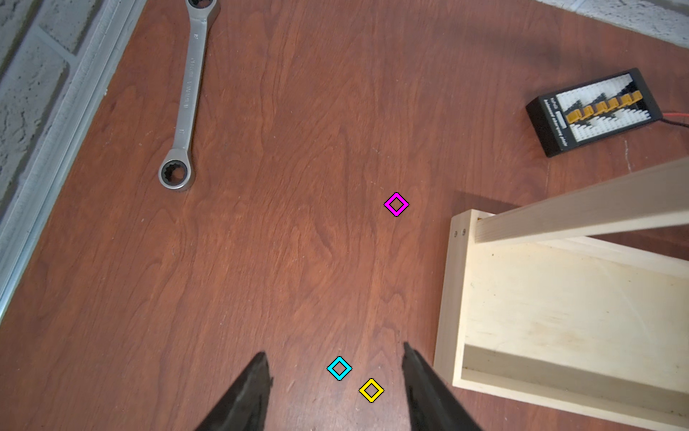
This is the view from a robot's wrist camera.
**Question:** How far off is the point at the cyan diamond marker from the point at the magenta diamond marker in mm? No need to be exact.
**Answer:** ~170 mm

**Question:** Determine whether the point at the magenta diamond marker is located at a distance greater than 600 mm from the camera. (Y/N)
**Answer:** N

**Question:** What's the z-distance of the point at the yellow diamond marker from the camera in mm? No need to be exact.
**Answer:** ~240 mm

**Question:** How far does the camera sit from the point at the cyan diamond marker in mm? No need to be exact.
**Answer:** ~241 mm

